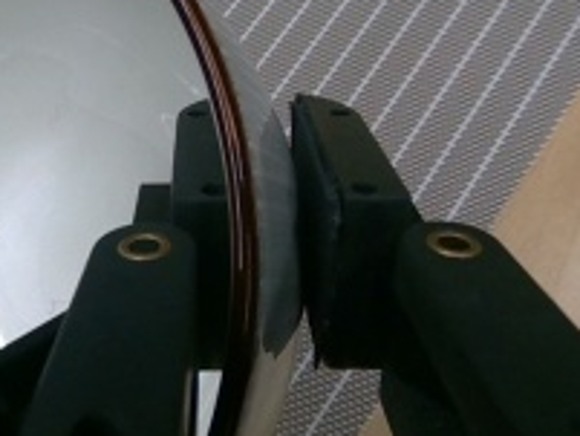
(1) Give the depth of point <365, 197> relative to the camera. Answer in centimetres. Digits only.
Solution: 8.6
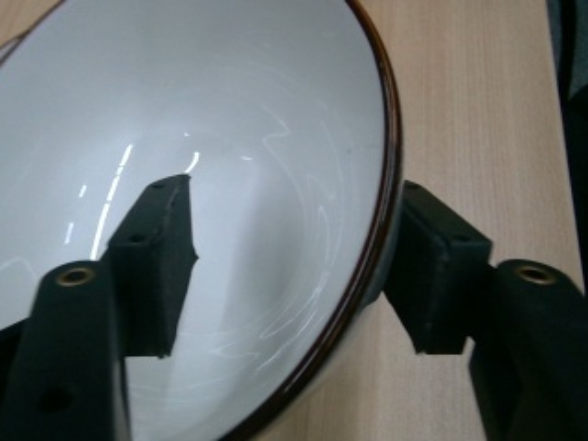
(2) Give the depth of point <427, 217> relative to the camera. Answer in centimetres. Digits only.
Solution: 8.6
